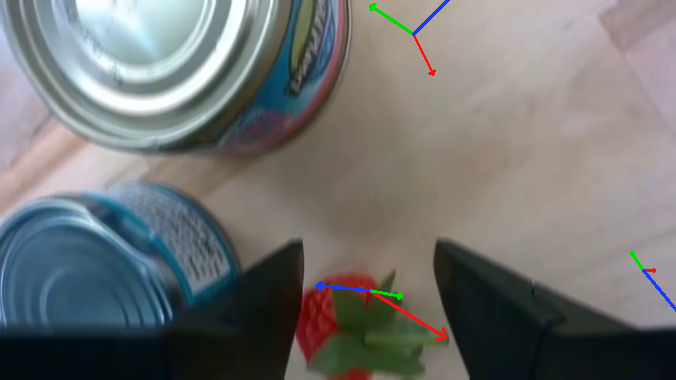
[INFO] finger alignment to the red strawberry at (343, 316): Left 0.4 in, down 0.6 in.
